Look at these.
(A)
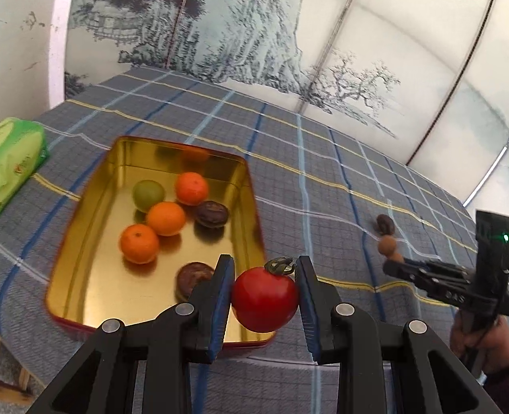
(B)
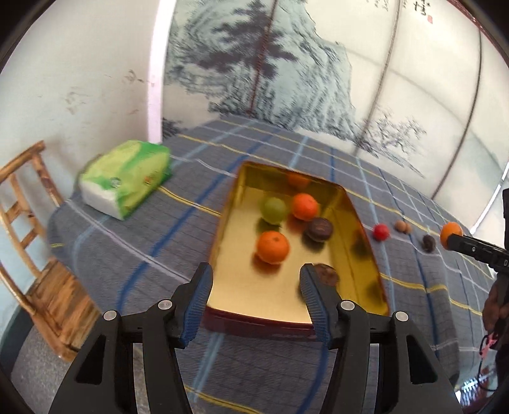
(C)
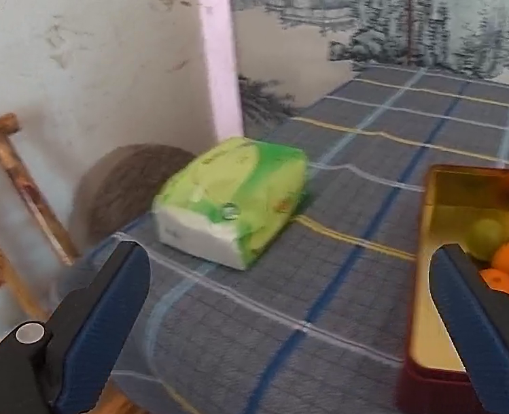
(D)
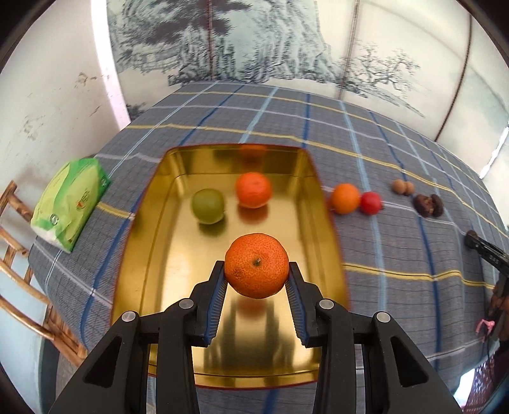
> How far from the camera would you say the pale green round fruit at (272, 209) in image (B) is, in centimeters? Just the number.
26
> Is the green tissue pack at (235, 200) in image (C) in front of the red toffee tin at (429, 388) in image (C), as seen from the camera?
Nope
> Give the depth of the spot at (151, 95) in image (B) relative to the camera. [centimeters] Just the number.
80
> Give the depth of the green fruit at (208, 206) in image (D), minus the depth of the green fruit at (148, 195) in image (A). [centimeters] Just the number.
-6
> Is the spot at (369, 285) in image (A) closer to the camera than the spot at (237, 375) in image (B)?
Nope
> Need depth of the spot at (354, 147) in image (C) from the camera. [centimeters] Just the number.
53
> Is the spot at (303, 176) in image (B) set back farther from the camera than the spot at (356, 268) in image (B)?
Yep
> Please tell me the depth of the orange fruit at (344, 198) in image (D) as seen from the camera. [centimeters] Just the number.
21
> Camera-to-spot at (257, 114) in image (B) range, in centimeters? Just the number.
78
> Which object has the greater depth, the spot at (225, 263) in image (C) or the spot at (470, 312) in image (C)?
spot at (225, 263) in image (C)
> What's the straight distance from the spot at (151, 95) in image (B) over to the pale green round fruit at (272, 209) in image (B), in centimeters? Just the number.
102
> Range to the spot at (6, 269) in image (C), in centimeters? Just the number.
64
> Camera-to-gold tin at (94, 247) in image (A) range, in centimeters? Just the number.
21
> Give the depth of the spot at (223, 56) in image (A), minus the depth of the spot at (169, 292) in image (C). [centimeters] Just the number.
36
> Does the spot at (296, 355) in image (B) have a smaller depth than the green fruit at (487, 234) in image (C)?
Yep
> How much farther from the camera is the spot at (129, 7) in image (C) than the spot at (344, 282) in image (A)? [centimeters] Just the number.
61
